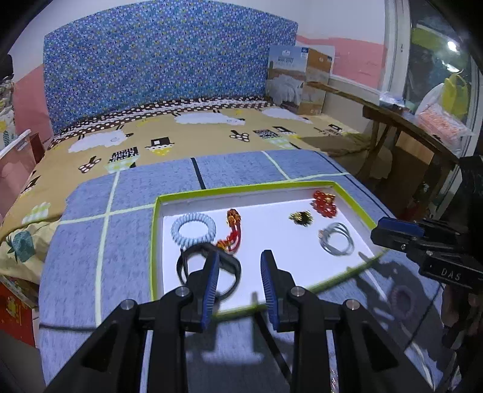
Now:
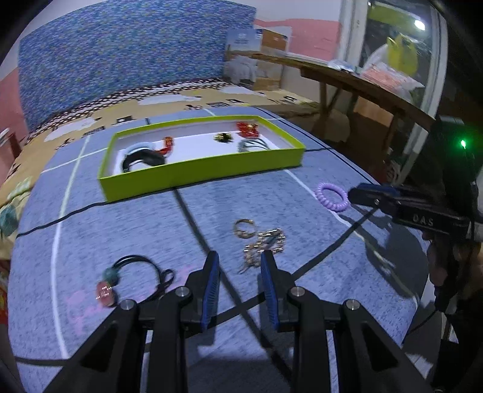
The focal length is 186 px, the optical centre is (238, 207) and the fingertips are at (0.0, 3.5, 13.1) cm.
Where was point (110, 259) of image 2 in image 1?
out of view
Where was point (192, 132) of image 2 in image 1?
[260, 201]
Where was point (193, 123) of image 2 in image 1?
[262, 191]
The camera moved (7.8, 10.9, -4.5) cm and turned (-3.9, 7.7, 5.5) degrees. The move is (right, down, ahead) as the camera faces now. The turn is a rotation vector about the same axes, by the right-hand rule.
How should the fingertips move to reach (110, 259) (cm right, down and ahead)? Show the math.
Match in image 1: out of view, so can't triangulate
Depth by eye ≈ 13.1 cm
Right of the camera ≈ -11.3 cm
Down from the camera ≈ 4.6 cm
Offset = (right, down, depth) − fingertips = (-11.3, 4.6, 13.1) − (0.0, 3.5, 13.1) = (-11.3, 1.1, 0.0) cm
Between the fingers? no
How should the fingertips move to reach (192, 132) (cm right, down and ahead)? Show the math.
Match in image 1: (260, 201)
Lens distortion: too large to triangulate
Depth by eye ≈ 31.3 cm
Right of the camera ≈ -8.5 cm
Down from the camera ≈ -13.7 cm
Offset = (right, down, depth) − fingertips = (-8.5, -13.7, 31.3) − (0.0, 3.5, 13.1) = (-8.5, -17.2, 18.2) cm
Between the fingers? no
